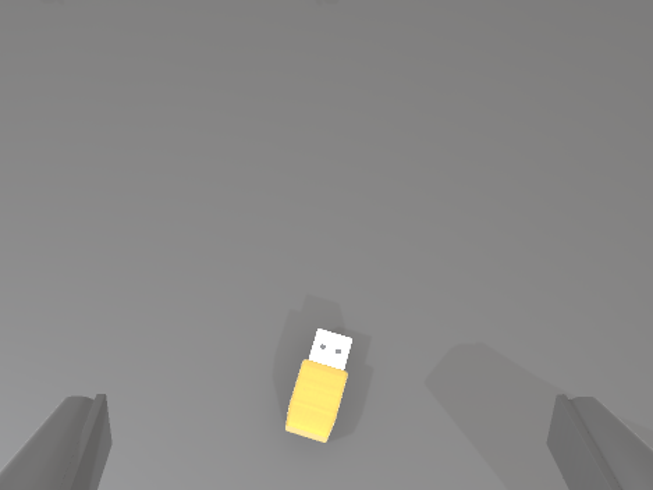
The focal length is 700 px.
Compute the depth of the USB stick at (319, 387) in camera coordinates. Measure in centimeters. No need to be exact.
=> 22 cm
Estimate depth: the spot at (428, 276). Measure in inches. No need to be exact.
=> 10 in
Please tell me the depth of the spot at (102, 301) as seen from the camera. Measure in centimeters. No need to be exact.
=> 24 cm
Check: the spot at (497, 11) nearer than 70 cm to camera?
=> yes
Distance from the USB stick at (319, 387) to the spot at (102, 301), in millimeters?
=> 82 mm
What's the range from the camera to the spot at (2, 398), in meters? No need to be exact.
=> 0.22 m
